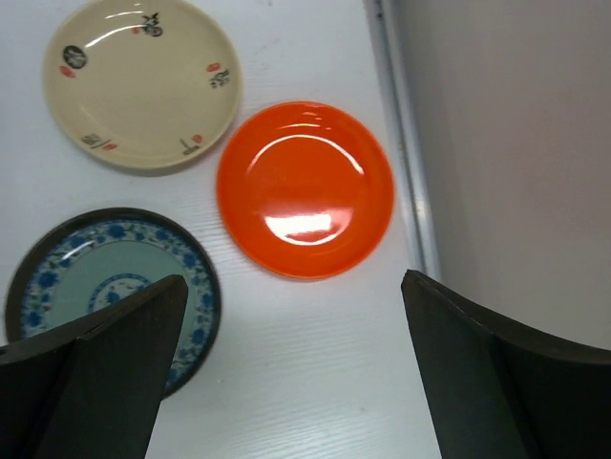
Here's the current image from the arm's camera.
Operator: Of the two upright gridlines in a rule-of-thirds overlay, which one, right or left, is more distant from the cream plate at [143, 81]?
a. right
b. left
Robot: a
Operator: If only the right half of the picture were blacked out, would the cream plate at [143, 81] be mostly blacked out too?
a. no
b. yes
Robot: a
